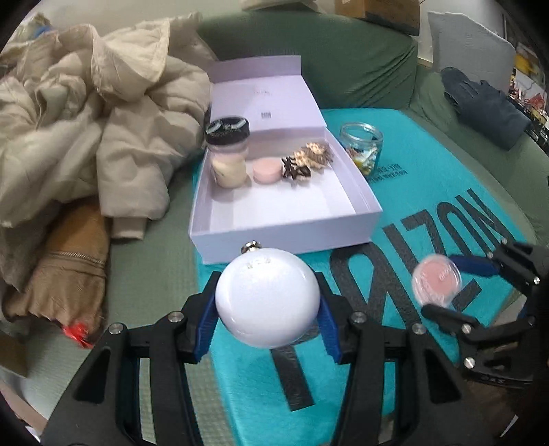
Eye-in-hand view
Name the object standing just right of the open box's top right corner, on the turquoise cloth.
A glass jar with a lid
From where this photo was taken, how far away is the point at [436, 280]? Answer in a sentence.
Its depth is about 13.2 cm.
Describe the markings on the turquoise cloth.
Large dark letters or shapes
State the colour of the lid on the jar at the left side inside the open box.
The jar's lid is black.
